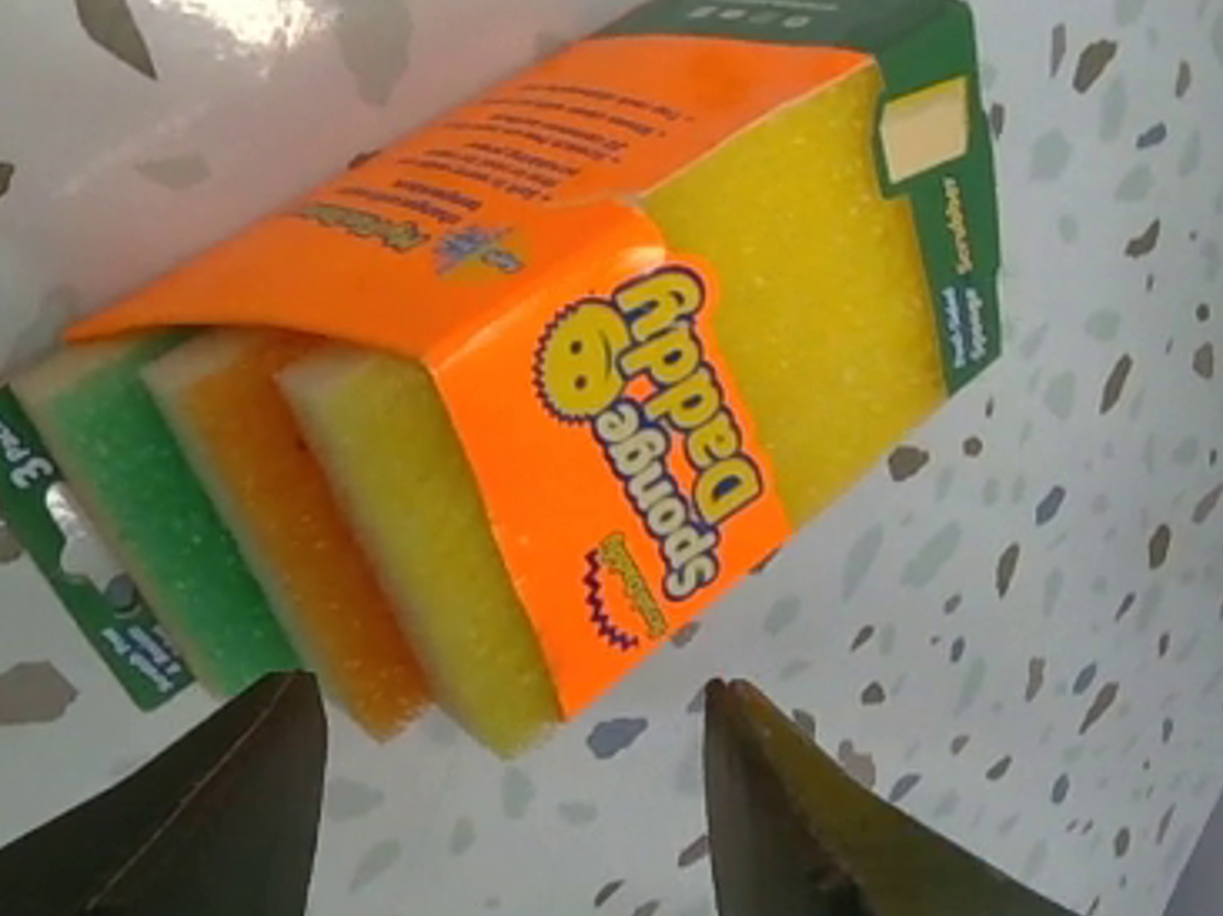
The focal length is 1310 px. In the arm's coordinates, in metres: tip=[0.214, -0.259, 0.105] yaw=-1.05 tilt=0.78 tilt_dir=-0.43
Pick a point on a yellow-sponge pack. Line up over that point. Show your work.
Yellow-sponge pack: pixel (643, 299)
Going straight down, the gripper lands at: (285, 543)
Error right in the image ≈ 0.048 m
Error up in the image ≈ 0.033 m
Image right, in the arm's axes = (cos(yaw), sin(yaw)) = (cos(-1.05), sin(-1.05)) = (0.498, -0.867)
Image up, in the arm's axes = (-sin(yaw), cos(yaw)) = (0.867, 0.498)
Move = error right × image right + error up × image up = 0.048 × (0.498, -0.867) + 0.033 × (0.867, 0.498) = (0.053, -0.025) m
New position = tip + move = (0.214, -0.259) + (0.053, -0.025) = (0.267, -0.284) m
Length of the move = √(0.053² + (-0.025)²) = 0.059 m
Lined up to begin with (within 0.02 m)? 0.059 ≥ 0.02, so no
